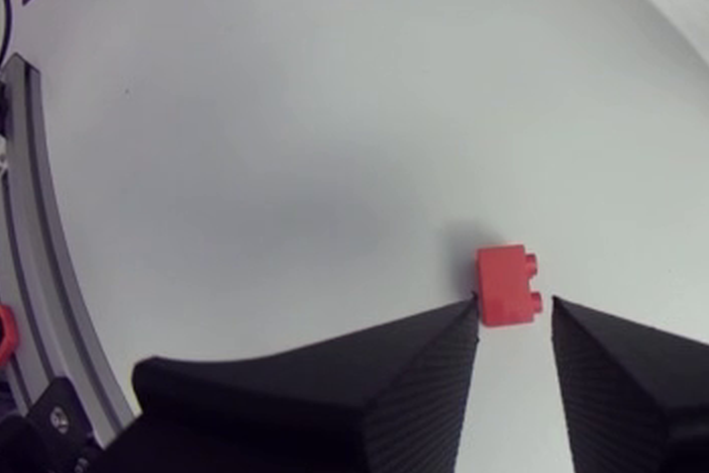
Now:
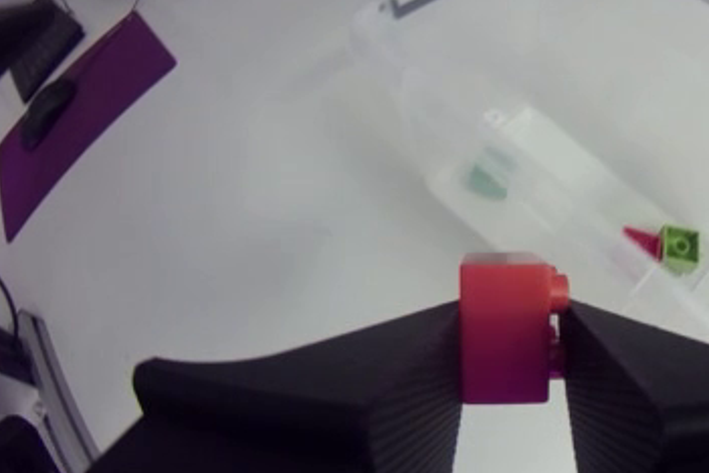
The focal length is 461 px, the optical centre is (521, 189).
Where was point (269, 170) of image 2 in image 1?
out of view
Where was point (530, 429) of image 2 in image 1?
[672, 219]
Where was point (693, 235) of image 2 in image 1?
out of view
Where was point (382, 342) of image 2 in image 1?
on the gripper
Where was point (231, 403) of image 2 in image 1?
on the gripper
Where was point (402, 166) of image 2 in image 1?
out of view
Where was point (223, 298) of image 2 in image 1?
[274, 10]
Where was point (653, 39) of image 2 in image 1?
out of view
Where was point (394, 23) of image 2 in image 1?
out of view
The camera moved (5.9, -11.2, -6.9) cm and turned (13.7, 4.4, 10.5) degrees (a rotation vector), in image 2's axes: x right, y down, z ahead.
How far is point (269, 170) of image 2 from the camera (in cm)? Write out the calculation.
Match in image 1: out of view, so can't triangulate
Estimated depth: about 38.0 cm
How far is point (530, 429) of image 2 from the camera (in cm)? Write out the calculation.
Match in image 1: (672, 219)
Lens distortion: too large to triangulate
Estimated depth: about 29.0 cm
